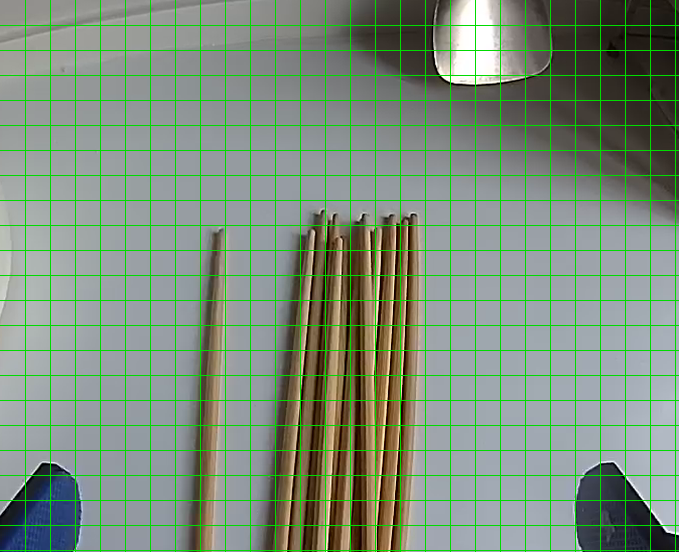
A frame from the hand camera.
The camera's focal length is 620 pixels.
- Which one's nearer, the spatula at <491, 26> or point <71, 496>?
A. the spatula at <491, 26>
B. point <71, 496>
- B
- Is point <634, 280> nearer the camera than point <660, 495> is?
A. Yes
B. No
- B
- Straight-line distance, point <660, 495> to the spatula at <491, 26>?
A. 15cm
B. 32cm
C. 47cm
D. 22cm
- B
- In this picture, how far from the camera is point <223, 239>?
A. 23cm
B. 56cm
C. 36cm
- C
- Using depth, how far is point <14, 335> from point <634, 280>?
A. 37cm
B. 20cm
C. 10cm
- A
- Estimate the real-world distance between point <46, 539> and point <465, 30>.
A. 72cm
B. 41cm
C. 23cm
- B
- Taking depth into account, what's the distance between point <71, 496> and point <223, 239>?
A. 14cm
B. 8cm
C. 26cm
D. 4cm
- C
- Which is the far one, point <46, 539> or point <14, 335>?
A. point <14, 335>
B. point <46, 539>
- A
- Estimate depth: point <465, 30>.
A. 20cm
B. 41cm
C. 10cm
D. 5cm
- B
